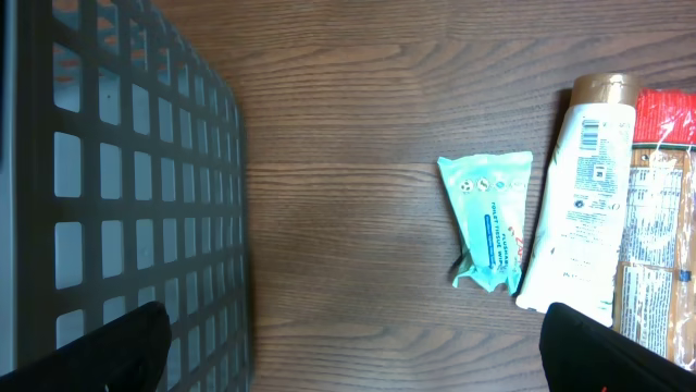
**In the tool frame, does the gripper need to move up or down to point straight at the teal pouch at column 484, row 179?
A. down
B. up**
A

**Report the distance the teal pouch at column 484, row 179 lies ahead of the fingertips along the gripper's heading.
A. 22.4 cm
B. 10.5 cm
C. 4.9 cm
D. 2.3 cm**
A

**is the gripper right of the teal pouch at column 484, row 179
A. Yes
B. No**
B

